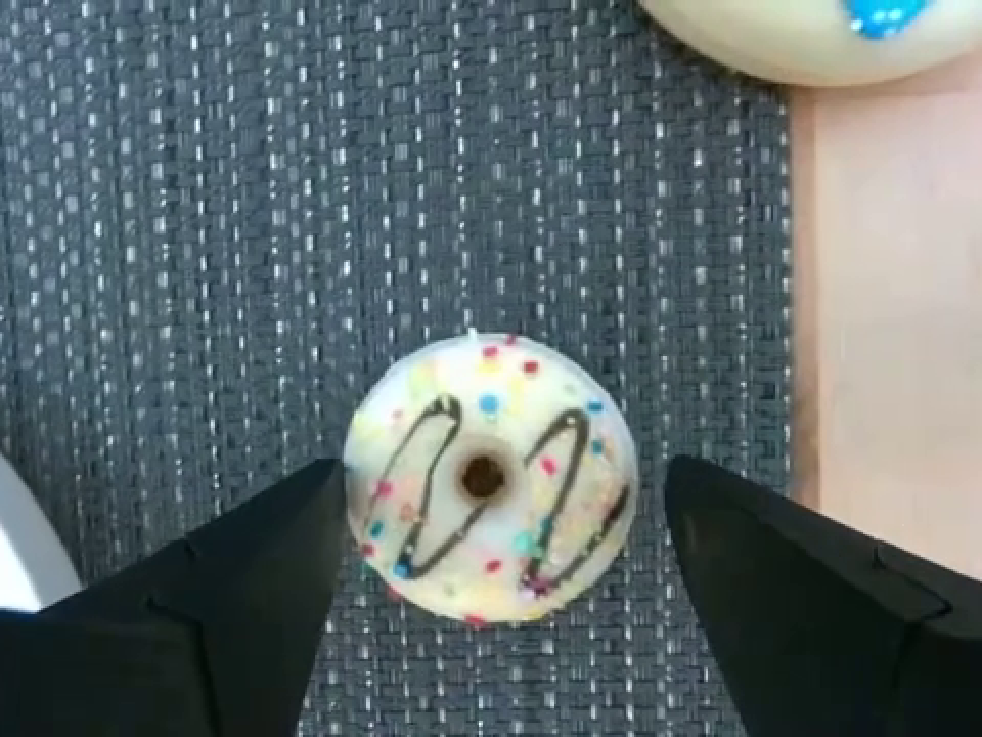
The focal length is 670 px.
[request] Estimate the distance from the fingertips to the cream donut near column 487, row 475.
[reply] 8 millimeters
